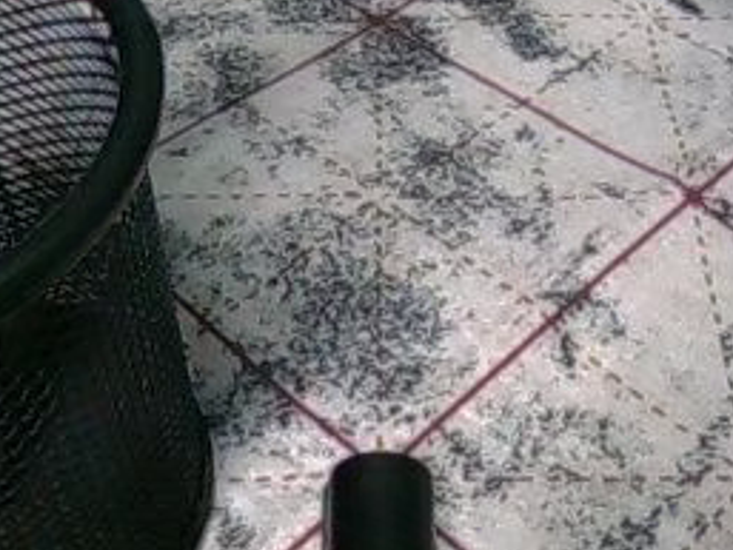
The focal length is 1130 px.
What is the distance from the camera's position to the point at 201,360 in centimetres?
22.7

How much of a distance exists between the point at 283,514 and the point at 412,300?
0.06 metres

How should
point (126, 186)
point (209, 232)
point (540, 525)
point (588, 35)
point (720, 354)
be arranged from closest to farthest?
point (126, 186), point (540, 525), point (720, 354), point (209, 232), point (588, 35)

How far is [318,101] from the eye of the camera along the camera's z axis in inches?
10.98

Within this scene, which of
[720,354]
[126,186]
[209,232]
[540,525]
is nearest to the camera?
[126,186]

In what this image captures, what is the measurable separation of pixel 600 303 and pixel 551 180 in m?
0.04

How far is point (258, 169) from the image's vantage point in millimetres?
263

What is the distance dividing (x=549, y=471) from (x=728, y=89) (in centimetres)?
12.2

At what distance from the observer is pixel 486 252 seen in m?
0.25

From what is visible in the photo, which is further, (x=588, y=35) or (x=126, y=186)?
(x=588, y=35)

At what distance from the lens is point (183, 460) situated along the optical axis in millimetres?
192

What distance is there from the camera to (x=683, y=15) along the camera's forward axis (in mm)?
302

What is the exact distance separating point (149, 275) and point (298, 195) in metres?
0.10

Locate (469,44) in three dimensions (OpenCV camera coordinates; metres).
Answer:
(0.026, -0.059, 0.293)

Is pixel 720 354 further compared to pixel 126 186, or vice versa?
pixel 720 354

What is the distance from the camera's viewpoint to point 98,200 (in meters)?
0.12

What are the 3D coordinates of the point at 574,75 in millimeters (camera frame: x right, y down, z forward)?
(52, -49, 285)

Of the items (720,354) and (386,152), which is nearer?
(720,354)

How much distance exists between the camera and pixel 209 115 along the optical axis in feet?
0.90

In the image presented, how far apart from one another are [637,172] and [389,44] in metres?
0.07

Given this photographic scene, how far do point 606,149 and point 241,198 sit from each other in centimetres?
8.6

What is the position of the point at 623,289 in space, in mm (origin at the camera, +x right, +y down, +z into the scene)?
(54, 3, 240)

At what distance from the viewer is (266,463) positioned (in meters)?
0.21
